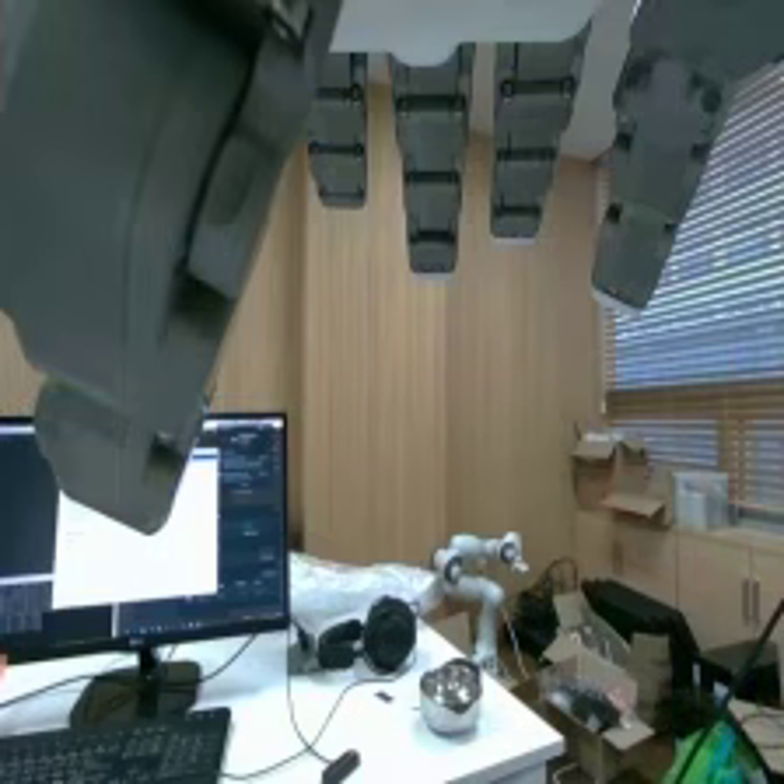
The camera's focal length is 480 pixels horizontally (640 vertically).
In a 1x2 grid whose cells are indexed by decreasing x, which cell contains the monitor, column 1 or column 0?
Answer: column 1
Which way should the monitor slide to get closer to the centre of the photo, right or left?
Answer: right
After flipping this image so left swaps with right, is the keyboard located at (x=183, y=750) on the right or left?
Answer: right
